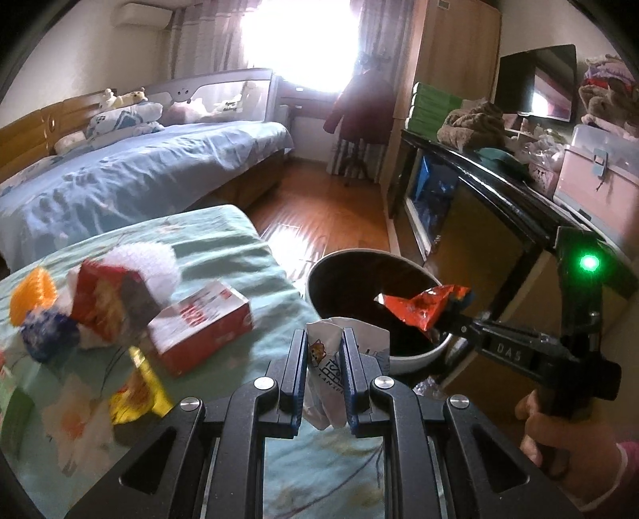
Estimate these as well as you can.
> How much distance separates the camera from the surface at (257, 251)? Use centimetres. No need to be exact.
Roughly 30cm.
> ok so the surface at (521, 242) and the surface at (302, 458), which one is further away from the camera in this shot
Looks like the surface at (521, 242).
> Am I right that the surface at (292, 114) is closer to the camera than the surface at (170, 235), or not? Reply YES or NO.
NO
